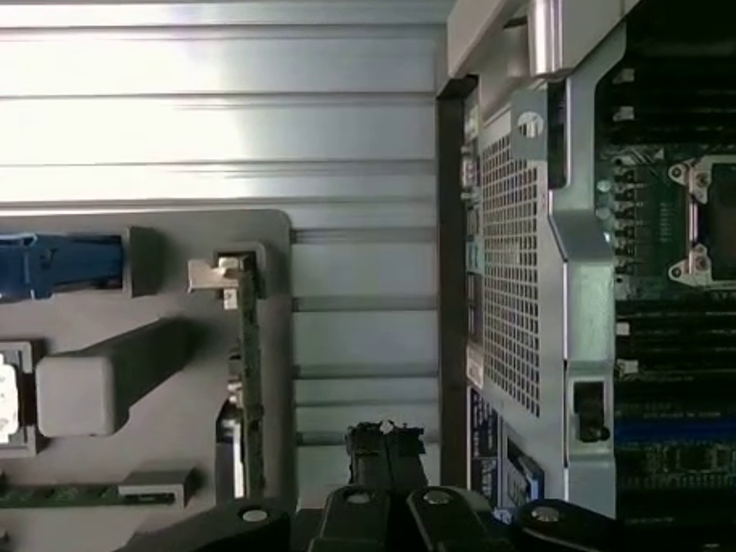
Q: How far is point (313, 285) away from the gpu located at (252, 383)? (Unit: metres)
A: 0.087
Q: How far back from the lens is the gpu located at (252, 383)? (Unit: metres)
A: 0.299
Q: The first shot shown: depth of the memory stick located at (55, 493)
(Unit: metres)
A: 0.349
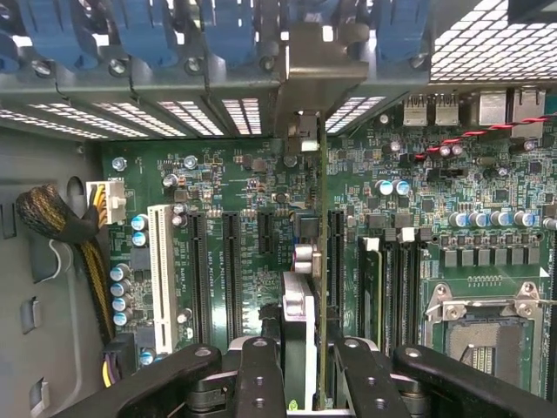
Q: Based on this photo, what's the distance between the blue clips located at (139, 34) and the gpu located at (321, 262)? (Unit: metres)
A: 0.094
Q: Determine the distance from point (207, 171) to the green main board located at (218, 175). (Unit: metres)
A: 0.006
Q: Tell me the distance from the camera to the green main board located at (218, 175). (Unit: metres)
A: 0.203
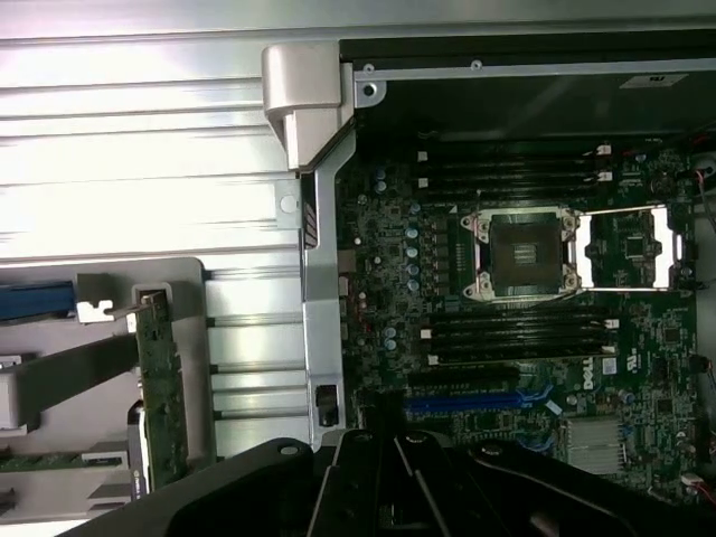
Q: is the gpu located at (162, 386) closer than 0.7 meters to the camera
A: Yes.
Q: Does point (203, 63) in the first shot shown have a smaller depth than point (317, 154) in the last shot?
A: No.
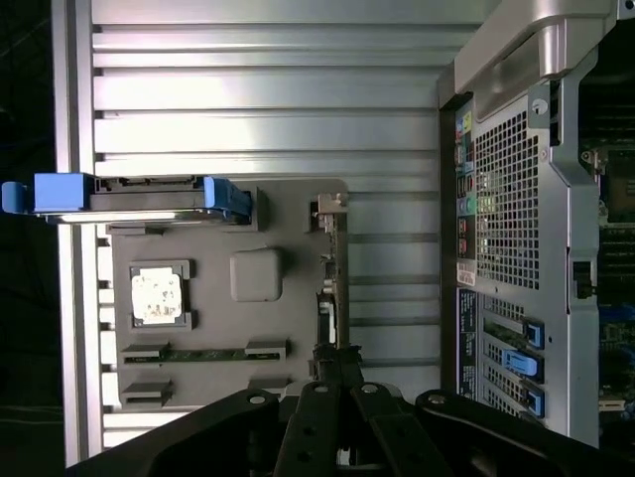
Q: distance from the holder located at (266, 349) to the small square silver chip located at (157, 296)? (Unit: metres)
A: 0.108
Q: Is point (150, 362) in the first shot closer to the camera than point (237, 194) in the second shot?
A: No.
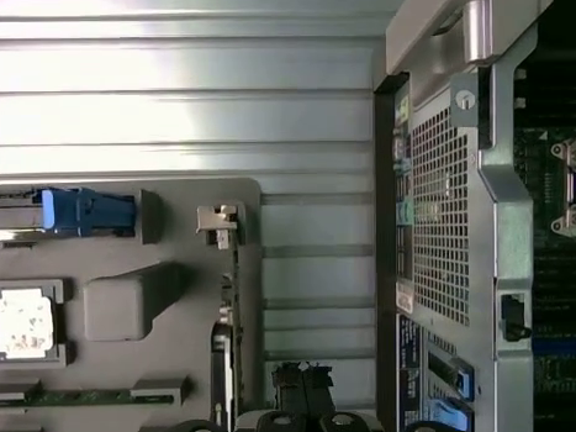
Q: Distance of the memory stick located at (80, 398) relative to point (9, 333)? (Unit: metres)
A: 0.069
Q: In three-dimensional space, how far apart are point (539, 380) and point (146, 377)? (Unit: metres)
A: 0.294
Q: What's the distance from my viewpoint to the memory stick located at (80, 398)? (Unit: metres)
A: 0.339
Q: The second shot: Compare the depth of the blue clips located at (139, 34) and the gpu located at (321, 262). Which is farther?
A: gpu
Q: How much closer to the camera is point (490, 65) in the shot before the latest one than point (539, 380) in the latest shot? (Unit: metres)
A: 0.096
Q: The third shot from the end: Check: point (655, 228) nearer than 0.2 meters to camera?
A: No.
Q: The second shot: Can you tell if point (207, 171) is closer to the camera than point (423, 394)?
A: No.
